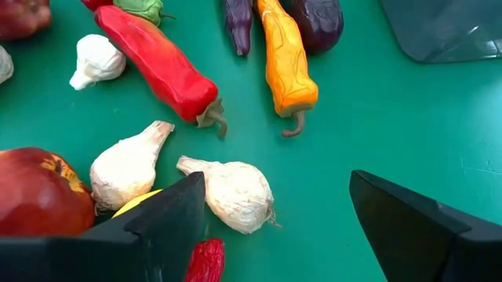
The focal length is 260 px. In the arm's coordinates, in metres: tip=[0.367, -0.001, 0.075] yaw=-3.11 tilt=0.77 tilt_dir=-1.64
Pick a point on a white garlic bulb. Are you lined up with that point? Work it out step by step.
White garlic bulb: at (231, 192)
Going straight down, the gripper lands at: (260, 204)
Gap right in the image: about -0.017 m
Gap up in the image: about 0.006 m
Image right, in the arm's axes = (cos(yaw), sin(yaw)) = (cos(-3.11), sin(-3.11)) = (-1.000, -0.032)
Image up, in the arm's axes = (-sin(yaw), cos(yaw)) = (0.032, -1.000)
Move = gap right * image right + gap up * image up = -0.017 * (-1.000, -0.032) + 0.006 * (0.032, -1.000) = (0.017, -0.005) m
Goal = tip + move = (0.367, -0.001) + (0.017, -0.005) = (0.384, -0.006) m
Length of the move = sqrt(0.017^2 + (-0.005)^2) = 0.018 m
Lined up (within 0.02 m)? 0.018 < 0.02, so yes
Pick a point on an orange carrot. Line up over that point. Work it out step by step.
Orange carrot: at (286, 66)
Going straight down, the gripper lands at: (260, 204)
Gap right in the image: about 0.022 m
Gap up in the image: about 0.107 m
Image right, in the arm's axes = (cos(yaw), sin(yaw)) = (cos(-3.11), sin(-3.11)) = (-1.000, -0.032)
Image up, in the arm's axes = (-sin(yaw), cos(yaw)) = (0.032, -1.000)
Move = gap right * image right + gap up * image up = 0.022 * (-1.000, -0.032) + 0.107 * (0.032, -1.000) = (-0.019, -0.108) m
Goal = tip + move = (0.367, -0.001) + (-0.019, -0.108) = (0.348, -0.109) m
Length of the move = sqrt((-0.019)^2 + (-0.108)^2) = 0.110 m
Lined up before the move (within 0.02 m)? 0.110 >= 0.02, so no
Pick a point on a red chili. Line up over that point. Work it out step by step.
Red chili: at (158, 63)
Going straight down, the gripper lands at: (260, 204)
Gap right in the image: about -0.075 m
Gap up in the image: about 0.100 m
Image right, in the arm's axes = (cos(yaw), sin(yaw)) = (cos(-3.11), sin(-3.11)) = (-1.000, -0.032)
Image up, in the arm's axes = (-sin(yaw), cos(yaw)) = (0.032, -1.000)
Move = gap right * image right + gap up * image up = -0.075 * (-1.000, -0.032) + 0.100 * (0.032, -1.000) = (0.078, -0.098) m
Goal = tip + move = (0.367, -0.001) + (0.078, -0.098) = (0.445, -0.099) m
Length of the move = sqrt(0.078^2 + (-0.098)^2) = 0.125 m
Lined up before the move (within 0.02 m)? 0.125 >= 0.02, so no
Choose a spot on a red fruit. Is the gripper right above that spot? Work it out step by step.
Red fruit: at (39, 197)
Going straight down, the gripper lands at: (260, 204)
Gap right in the image: about -0.105 m
Gap up in the image: about -0.005 m (as if seen from straight overhead; perspective puts the point's pixel above the landing spot)
Image right, in the arm's axes = (cos(yaw), sin(yaw)) = (cos(-3.11), sin(-3.11)) = (-1.000, -0.032)
Image up, in the arm's axes = (-sin(yaw), cos(yaw)) = (0.032, -1.000)
Move = gap right * image right + gap up * image up = -0.105 * (-1.000, -0.032) + (-0.005) * (0.032, -1.000) = (0.105, 0.008) m
Goal = tip + move = (0.367, -0.001) + (0.105, 0.008) = (0.472, 0.007) m
Length of the move = sqrt(0.105^2 + 0.008^2) = 0.105 m
Lined up (within 0.02 m)? 0.105 >= 0.02, so no
